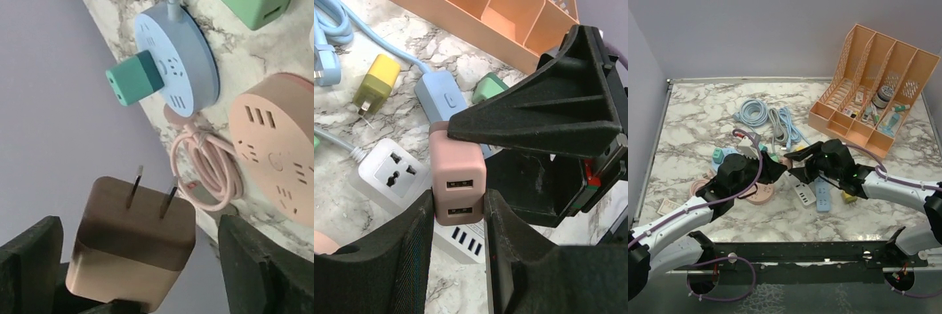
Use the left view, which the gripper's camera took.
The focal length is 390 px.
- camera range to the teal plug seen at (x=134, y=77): 0.38 m
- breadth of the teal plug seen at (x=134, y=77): 0.05 m
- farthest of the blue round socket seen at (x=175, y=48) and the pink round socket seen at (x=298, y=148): the blue round socket
